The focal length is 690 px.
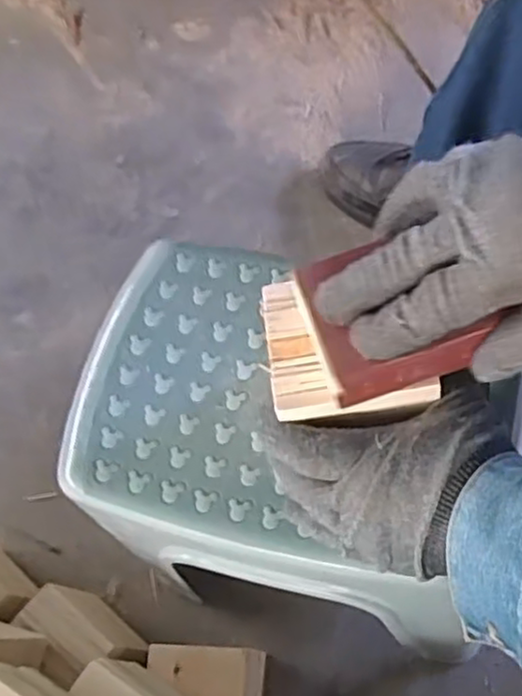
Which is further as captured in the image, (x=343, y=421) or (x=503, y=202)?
(x=343, y=421)

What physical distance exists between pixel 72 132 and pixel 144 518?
2.328ft

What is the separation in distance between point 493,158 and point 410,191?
1.69 inches

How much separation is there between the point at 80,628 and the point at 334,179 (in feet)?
1.893

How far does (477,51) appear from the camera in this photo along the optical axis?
0.621 m

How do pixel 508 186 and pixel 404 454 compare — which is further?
pixel 404 454

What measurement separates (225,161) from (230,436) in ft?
1.900

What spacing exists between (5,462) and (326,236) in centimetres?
47.3

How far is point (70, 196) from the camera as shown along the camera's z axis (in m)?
1.014

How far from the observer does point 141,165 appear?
3.368ft

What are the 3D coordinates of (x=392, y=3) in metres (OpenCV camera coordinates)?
(0.188, -0.435, 1.027)

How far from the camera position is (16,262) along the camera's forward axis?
0.982 metres

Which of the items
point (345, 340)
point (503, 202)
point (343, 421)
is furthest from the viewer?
point (343, 421)

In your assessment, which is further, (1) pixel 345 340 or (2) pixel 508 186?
(1) pixel 345 340

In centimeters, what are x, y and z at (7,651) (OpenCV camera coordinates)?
(-21.3, 26.3, 60.5)

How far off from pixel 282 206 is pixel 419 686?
23.99 inches

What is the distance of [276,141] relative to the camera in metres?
0.994

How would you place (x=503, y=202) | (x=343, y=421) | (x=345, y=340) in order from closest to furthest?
(x=503, y=202)
(x=345, y=340)
(x=343, y=421)

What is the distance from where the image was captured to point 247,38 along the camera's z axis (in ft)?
3.519

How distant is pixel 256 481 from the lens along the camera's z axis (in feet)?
1.532

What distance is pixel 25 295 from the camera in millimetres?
955

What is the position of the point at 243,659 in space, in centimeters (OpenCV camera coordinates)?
(-1.9, 30.5, 64.5)

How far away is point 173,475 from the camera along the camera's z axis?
480 millimetres
